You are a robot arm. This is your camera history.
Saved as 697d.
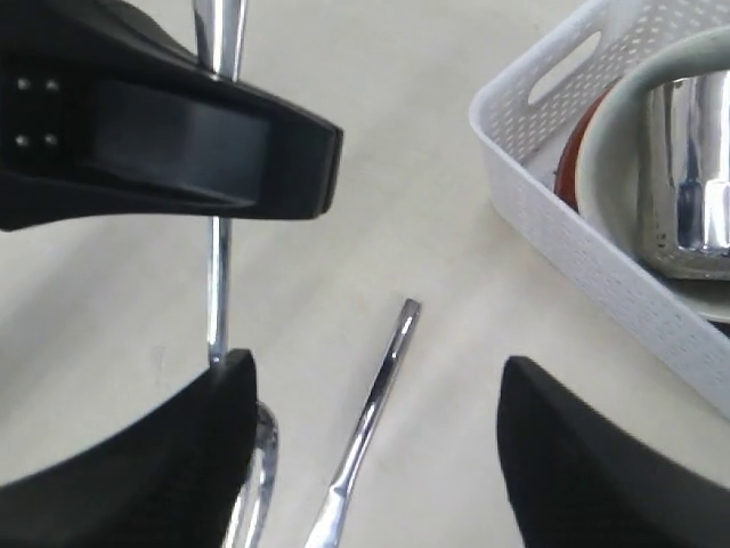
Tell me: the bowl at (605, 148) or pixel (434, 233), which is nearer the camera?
the bowl at (605, 148)
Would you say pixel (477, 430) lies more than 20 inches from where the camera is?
no
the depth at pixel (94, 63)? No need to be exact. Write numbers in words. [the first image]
four inches
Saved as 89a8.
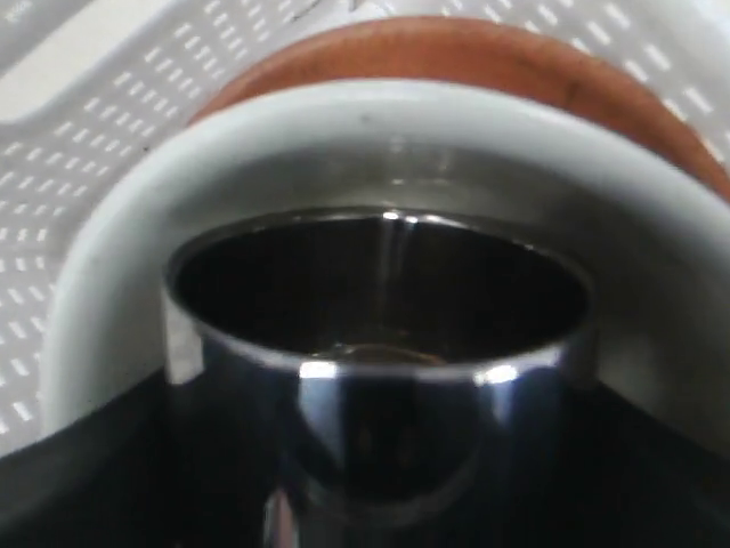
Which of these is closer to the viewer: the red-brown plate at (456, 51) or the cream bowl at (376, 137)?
the cream bowl
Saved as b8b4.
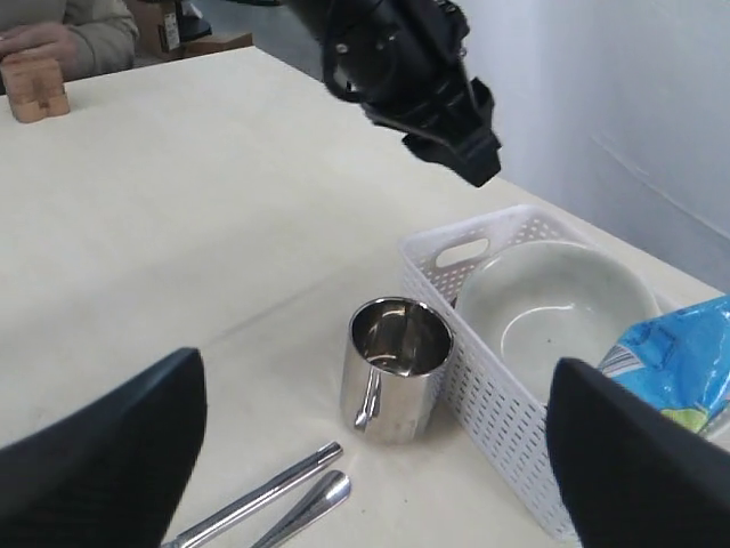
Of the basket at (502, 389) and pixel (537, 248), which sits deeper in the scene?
pixel (537, 248)
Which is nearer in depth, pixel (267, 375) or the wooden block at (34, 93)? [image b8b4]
pixel (267, 375)
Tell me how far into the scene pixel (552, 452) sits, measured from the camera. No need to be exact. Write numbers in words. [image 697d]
four inches
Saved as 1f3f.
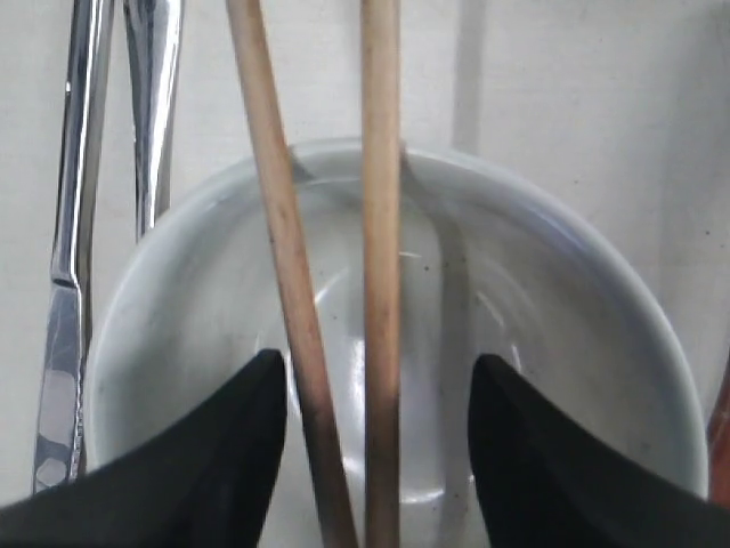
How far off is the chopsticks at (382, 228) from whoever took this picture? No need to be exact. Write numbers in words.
four inches
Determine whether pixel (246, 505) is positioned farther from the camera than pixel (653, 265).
no
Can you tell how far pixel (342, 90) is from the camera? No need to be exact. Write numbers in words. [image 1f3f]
six inches
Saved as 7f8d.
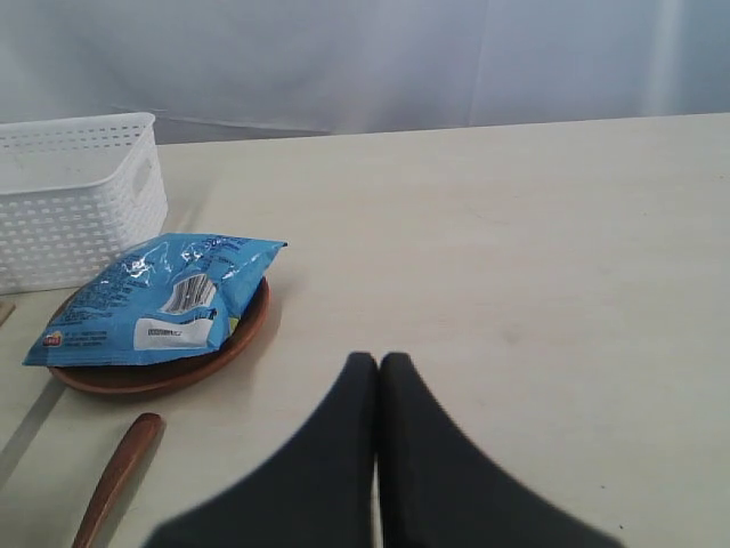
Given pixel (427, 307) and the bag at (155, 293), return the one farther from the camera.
pixel (427, 307)
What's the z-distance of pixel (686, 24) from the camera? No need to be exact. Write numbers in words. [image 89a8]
three inches
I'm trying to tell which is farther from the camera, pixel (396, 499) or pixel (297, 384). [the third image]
pixel (297, 384)
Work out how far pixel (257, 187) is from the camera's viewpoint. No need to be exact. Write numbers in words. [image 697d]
five inches
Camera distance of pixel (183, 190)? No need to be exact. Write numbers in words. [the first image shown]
five inches
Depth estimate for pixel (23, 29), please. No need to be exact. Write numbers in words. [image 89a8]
four inches
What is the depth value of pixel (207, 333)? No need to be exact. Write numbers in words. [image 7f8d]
thirteen inches
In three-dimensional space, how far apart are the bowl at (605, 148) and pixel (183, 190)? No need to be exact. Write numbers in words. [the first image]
eight inches
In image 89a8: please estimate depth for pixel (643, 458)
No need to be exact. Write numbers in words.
three inches
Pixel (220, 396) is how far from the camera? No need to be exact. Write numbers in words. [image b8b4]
sixteen inches
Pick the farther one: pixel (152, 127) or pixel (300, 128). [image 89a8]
pixel (152, 127)
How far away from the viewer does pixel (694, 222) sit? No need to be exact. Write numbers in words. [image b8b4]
thirty-three inches
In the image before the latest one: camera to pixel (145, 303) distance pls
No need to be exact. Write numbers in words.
five inches
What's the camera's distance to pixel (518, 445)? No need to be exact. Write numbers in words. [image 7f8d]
twelve inches
